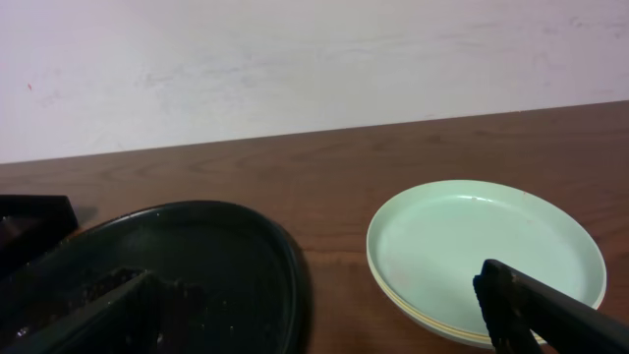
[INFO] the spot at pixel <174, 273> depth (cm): 34.5
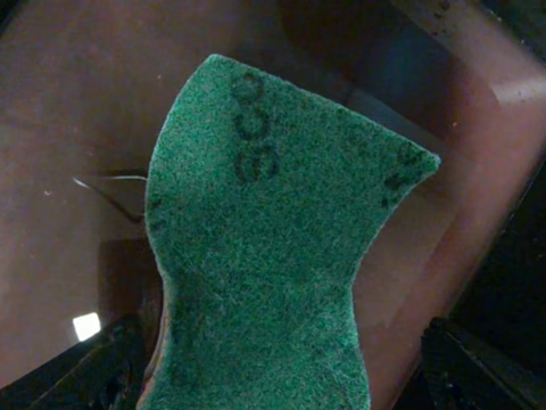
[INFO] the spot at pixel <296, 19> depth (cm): 12.1
